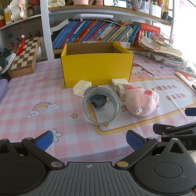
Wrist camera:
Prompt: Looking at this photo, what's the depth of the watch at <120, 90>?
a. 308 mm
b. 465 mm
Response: a

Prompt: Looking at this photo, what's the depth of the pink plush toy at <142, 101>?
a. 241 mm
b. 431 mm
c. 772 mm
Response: a

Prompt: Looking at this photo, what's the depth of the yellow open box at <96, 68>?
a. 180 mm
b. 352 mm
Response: b

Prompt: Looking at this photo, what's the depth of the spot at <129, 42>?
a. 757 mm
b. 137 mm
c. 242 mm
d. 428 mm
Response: a

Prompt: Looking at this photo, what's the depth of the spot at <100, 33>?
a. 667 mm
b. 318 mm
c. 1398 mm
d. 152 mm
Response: a

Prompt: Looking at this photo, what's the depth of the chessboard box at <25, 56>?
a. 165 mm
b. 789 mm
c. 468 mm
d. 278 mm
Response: c

